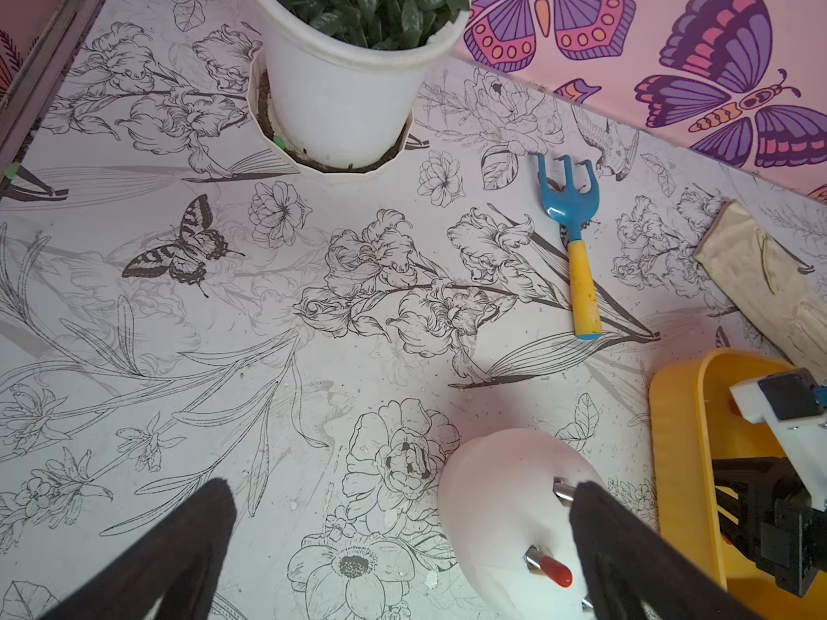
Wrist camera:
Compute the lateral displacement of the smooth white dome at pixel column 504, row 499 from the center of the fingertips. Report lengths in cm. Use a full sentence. Lining my fingers up with the smooth white dome at pixel column 504, row 499 takes a sideways move of 6.3 centimeters right.
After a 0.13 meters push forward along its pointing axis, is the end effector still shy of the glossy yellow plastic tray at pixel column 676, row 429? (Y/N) Y
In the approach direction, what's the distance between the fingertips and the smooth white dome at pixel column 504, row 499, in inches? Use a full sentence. Only counting the approach direction, the smooth white dome at pixel column 504, row 499 is forward of the fingertip plane by 3.2 inches.
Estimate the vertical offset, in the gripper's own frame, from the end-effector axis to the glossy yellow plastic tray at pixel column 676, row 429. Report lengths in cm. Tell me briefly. Move the gripper 16.7 centimeters down.
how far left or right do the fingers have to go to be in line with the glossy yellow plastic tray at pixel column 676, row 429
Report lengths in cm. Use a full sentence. The left/right displacement of the glossy yellow plastic tray at pixel column 676, row 429 relative to the tool tip is 26.6 centimeters right.
